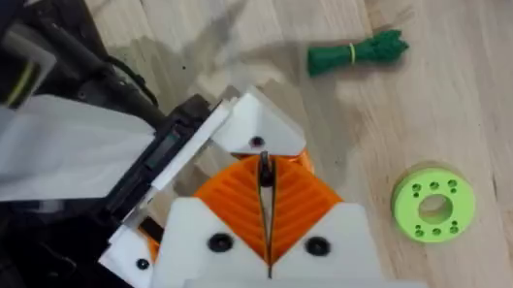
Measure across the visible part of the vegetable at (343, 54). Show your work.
Physical span ≈ 9.9 cm
Edges: (307, 60), (407, 44)
Span in the image = √((407 - 307)² + (60 - 44)²) = 101 px
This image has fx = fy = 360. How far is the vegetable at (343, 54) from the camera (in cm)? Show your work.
Distance from the camera = focal length × physical span / span in the image = 360 × 9.9 / 101 = 35.3 cm
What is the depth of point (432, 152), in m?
0.405
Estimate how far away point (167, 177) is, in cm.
22.5
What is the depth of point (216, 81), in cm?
40.3
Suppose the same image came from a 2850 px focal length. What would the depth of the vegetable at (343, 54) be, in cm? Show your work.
Distance from the camera = focal length × physical span / span in the image = 2850 × 9.9 / 101 = 279.4 cm
